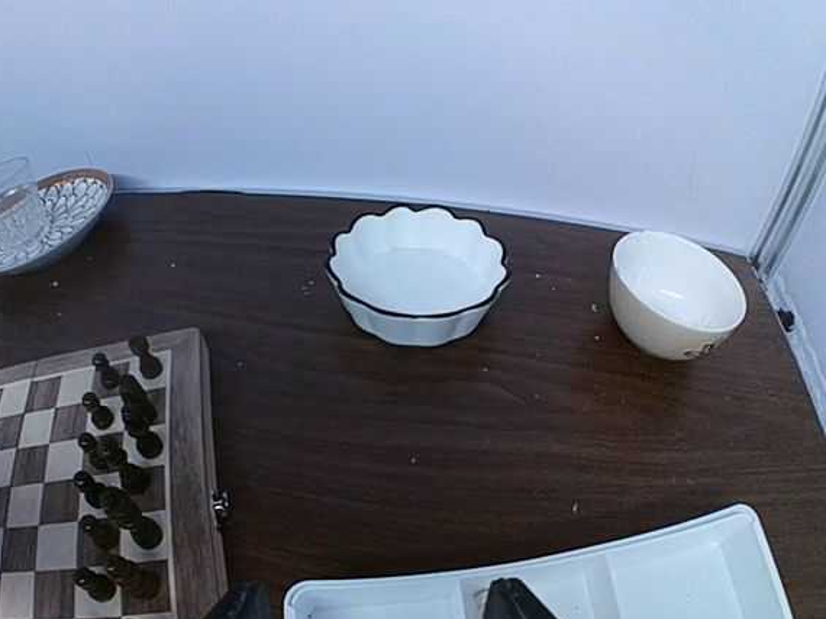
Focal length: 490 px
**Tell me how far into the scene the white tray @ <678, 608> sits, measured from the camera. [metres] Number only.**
0.219

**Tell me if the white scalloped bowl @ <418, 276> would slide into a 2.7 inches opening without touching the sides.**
no

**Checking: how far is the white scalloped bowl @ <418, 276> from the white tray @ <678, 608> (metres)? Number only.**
0.315

